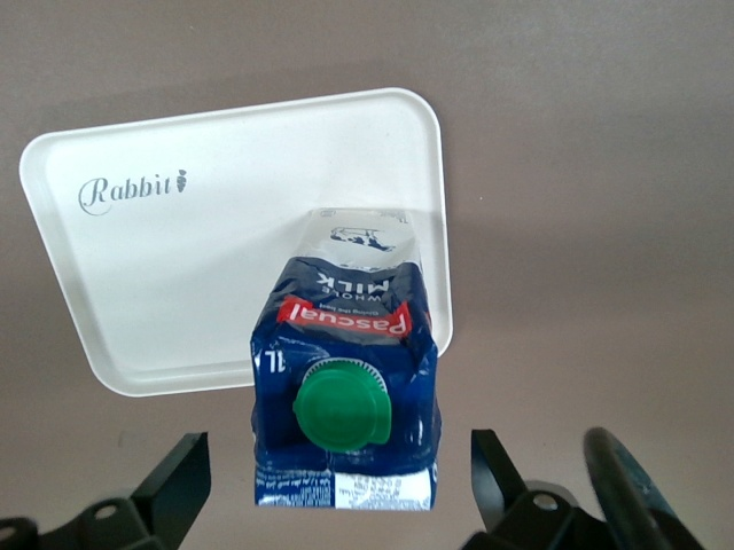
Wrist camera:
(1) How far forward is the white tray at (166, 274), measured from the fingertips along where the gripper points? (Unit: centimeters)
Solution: 19.9
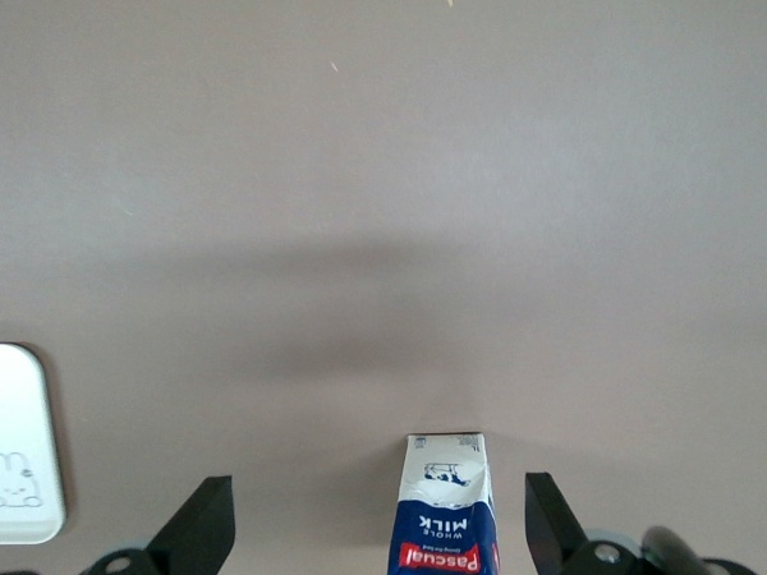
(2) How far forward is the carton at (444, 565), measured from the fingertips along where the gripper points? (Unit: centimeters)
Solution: 14.8
